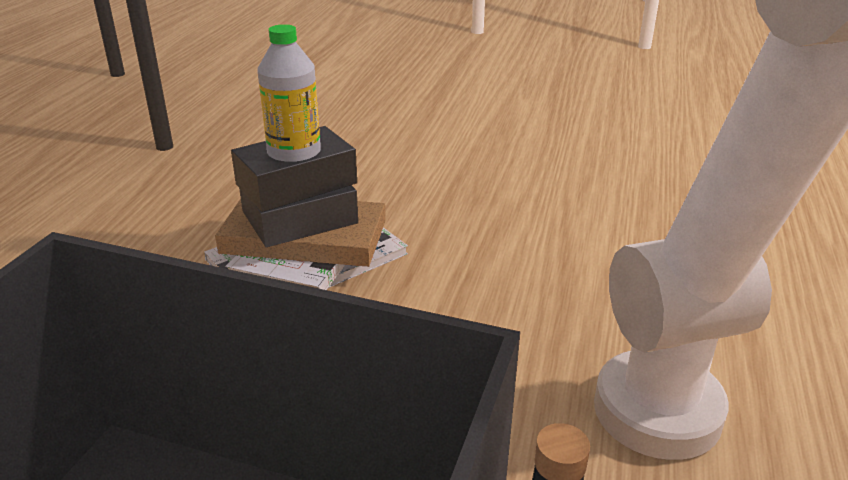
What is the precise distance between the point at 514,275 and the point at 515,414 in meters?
0.241

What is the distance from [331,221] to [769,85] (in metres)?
0.564

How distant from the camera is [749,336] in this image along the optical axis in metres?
0.871

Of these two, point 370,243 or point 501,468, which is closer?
point 501,468

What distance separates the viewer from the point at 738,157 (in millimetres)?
533

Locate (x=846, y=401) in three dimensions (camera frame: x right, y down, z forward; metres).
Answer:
(0.434, 0.166, 0.785)

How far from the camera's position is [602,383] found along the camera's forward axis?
75.6 centimetres

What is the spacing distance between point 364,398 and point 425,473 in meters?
0.086

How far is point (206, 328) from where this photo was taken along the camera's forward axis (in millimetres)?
627

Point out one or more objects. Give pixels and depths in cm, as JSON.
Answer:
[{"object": "bottle", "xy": [288, 98], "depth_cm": 84.8}]

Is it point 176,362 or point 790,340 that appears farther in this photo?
point 790,340

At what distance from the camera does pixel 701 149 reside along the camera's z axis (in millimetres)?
1273

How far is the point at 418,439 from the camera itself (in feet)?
2.016

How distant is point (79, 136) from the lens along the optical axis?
51.30 inches

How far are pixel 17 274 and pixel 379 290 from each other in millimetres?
432

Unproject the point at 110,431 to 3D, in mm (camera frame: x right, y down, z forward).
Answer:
(-305, 186, 742)

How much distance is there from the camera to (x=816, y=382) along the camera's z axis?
0.808m

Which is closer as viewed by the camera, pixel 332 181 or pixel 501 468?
pixel 501 468
